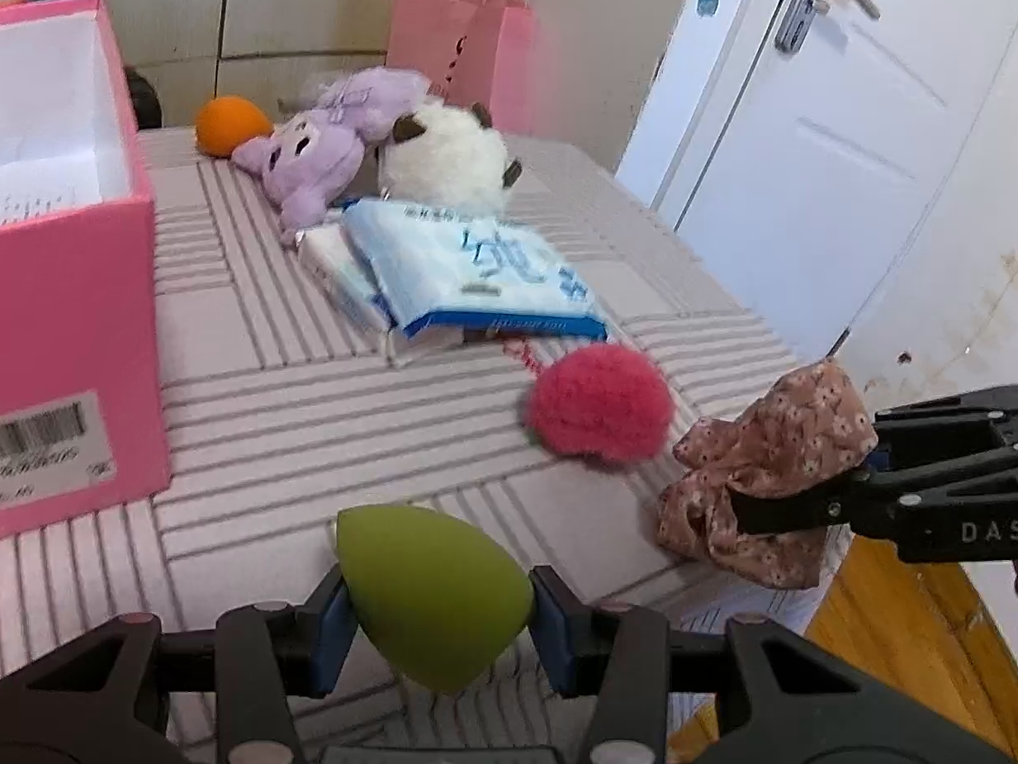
the fluffy red pompom width, estimated (millimetres)	59
more distant: the green egg-shaped sponge or the scrunchie	scrunchie
measured distance the white fluffy plush at pixel (447, 157) to the orange ball at pixel (228, 124) (millimetres)	149
camera range to the orange ball (millimetres)	335
